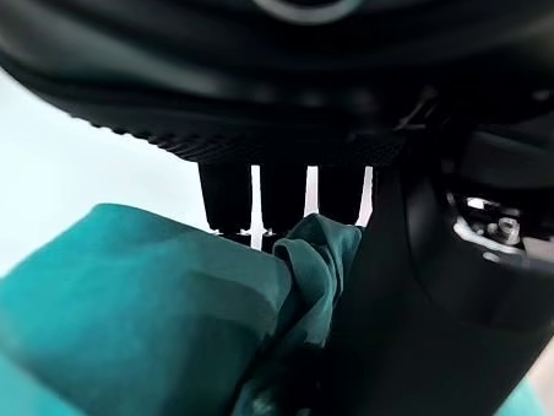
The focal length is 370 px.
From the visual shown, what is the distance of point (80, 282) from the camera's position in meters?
0.075

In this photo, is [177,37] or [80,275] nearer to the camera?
[177,37]

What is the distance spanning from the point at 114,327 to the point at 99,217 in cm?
2.7

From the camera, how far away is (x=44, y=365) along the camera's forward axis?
0.065m

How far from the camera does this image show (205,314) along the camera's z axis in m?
0.079

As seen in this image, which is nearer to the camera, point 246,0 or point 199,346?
point 246,0

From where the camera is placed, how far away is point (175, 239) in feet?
0.284

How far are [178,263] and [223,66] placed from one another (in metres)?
0.046

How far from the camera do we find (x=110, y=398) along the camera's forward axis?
0.065m

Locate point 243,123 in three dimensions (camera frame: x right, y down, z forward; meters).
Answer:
(-0.005, -0.014, 0.064)

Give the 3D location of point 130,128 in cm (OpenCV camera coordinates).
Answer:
(-2.5, -1.4, 6.9)

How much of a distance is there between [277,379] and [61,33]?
7.1cm

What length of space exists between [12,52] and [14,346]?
4.6 cm

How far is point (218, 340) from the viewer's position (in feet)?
0.256

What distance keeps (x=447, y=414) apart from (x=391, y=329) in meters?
0.022

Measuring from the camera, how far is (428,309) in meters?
0.057

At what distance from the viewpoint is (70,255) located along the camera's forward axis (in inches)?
3.10

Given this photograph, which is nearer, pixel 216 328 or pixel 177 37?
pixel 177 37

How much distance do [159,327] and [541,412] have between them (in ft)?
0.300

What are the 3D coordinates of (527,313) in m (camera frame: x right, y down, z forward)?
(0.039, 0.016, 0.054)

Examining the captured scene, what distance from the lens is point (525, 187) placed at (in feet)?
0.189
